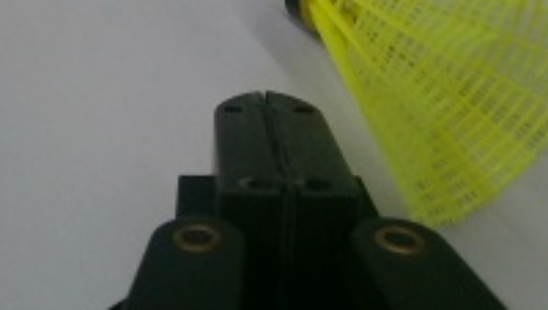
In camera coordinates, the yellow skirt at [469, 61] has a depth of sixteen centimetres.
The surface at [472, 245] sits fourteen centimetres from the camera.
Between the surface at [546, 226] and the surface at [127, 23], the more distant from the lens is the surface at [127, 23].
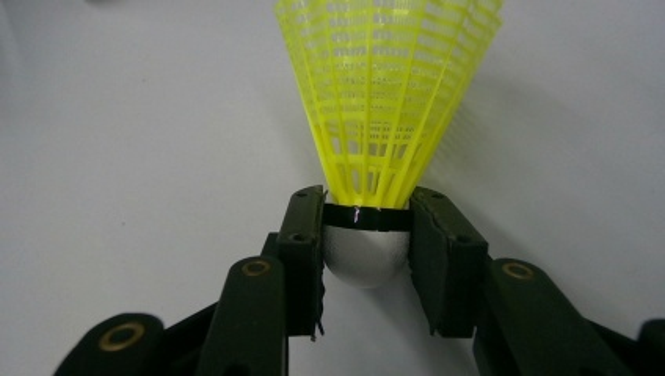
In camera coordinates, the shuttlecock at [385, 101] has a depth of eight centimetres.
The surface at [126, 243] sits fourteen centimetres from the camera.
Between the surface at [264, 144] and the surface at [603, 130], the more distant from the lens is the surface at [264, 144].
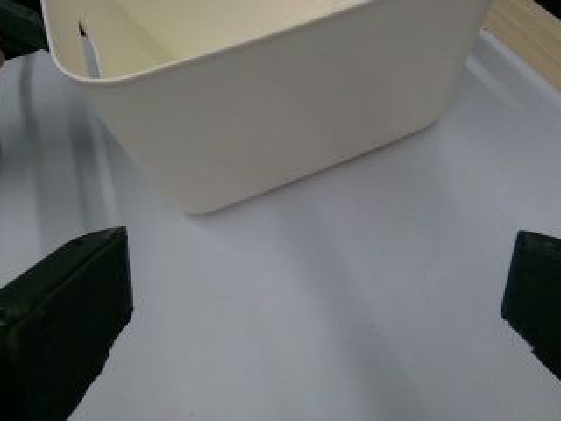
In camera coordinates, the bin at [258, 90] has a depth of twenty centimetres.
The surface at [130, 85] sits seventeen centimetres from the camera.
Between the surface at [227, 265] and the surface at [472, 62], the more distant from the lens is the surface at [472, 62].
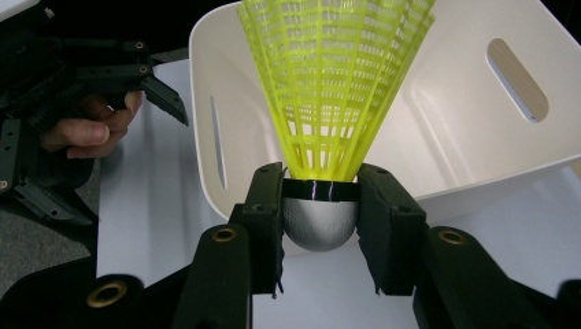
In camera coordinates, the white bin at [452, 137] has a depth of thirty-three centimetres.
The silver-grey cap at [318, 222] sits nine centimetres from the camera.
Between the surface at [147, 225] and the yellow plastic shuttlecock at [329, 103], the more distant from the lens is the surface at [147, 225].
